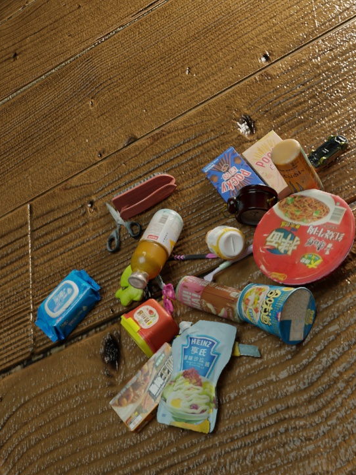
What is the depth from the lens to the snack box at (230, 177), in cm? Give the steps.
Opposite edges: (230, 146), (260, 184)
Real size parallel to the image plane ≈ 10.2 cm
Size in the image = sqrt((260 - 230)^2 + (184 - 146)^2) = 48 px
Focal length ≈ 600 px
Distance from the camera = focal length * real size / size in the image = 600 * 10.2 / 48 = 127.5 cm
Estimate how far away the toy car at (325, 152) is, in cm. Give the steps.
Opposite edges: (312, 165), (345, 137)
Real size parallel to the image plane ≈ 8.6 cm
Size in the image = sqrt((345 - 312)^2 + (165 - 137)^2) = 43 px
Distance from the camera = focal length * real size / size in the image = 600 * 8.6 / 43 = 120.0 cm
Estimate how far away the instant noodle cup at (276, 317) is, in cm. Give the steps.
Opposite edges: (237, 311), (316, 311)
Real size parallel to the image plane ≈ 13.5 cm
Size in the image = 316 - 237 = 79 px
Distance from the camera = focal length * real size / size in the image = 600 * 13.5 / 79 = 102.5 cm
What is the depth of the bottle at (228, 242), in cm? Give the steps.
Opposite edges: (205, 242), (245, 242)
Real size parallel to the image plane ≈ 7.7 cm
Size in the image = 245 - 205 = 40 px
Distance from the camera = focal length * real size / size in the image = 600 * 7.7 / 40 = 115.5 cm
